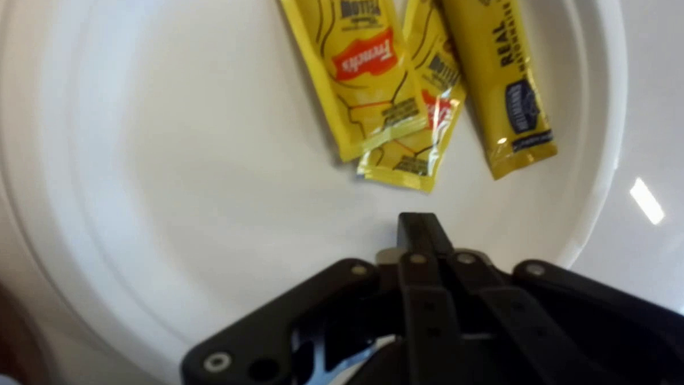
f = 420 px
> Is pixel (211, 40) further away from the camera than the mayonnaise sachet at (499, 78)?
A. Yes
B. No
B
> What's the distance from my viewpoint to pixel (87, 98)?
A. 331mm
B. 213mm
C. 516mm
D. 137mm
D
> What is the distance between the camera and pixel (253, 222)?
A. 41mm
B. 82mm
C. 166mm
C
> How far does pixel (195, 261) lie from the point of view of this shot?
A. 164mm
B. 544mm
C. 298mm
A
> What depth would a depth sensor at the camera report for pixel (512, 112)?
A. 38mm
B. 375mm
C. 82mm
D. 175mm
D
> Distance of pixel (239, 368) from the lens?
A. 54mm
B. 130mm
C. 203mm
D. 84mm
D
